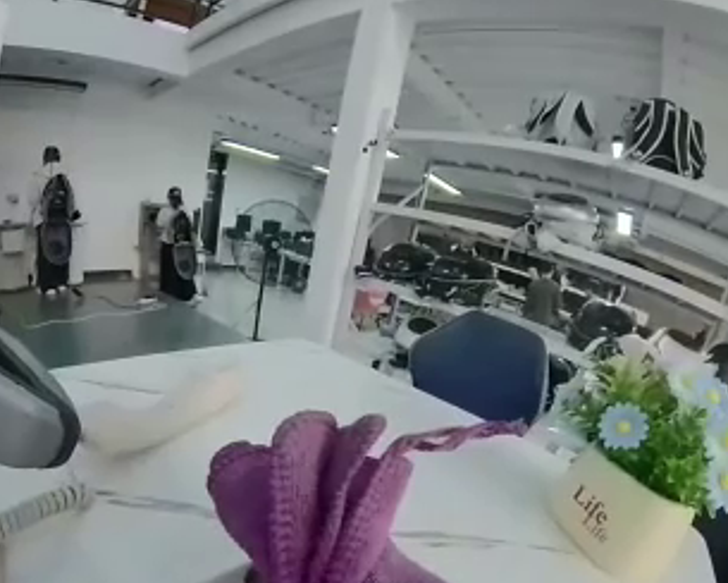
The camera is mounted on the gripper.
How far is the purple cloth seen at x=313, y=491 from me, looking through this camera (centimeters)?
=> 8.8
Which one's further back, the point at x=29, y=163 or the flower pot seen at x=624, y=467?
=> point at x=29, y=163
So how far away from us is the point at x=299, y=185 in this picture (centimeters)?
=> 570.1
